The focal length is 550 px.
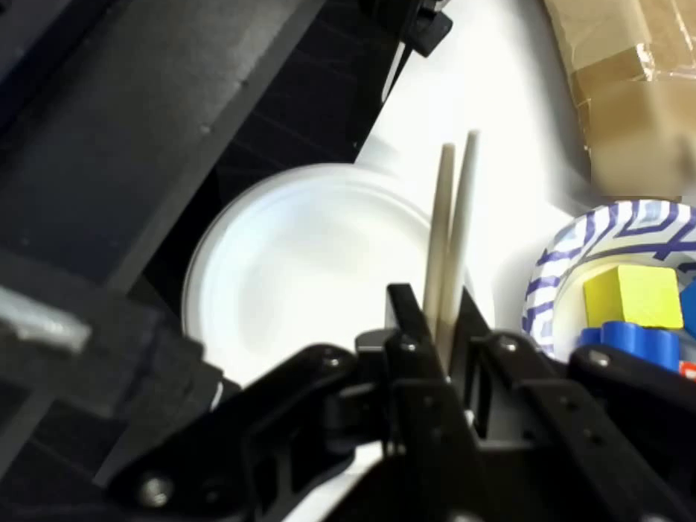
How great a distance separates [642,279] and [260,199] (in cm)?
19.6

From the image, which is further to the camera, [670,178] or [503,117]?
[503,117]

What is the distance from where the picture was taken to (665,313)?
0.916 feet

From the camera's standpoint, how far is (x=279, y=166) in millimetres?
1144

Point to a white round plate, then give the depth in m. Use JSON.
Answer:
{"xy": [292, 266], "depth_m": 0.279}

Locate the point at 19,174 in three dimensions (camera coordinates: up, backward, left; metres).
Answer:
(0.021, -0.127, 0.078)

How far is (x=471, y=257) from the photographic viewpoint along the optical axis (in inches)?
11.62

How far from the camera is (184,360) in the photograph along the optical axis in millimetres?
96

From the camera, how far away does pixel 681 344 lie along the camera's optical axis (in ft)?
0.96

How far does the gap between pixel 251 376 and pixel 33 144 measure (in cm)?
15.8

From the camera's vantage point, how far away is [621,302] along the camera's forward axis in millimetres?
278

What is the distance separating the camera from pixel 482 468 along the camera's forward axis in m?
0.08

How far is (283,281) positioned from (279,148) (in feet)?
3.02

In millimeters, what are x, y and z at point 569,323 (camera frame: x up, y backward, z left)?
(-33, -295, -117)

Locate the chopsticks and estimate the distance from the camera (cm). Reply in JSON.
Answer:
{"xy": [450, 237], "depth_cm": 15.3}

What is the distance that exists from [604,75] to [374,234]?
0.504 feet

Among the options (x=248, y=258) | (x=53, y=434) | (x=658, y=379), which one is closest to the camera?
(x=658, y=379)

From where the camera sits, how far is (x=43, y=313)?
0.247ft

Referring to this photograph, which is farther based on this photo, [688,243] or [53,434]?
[53,434]
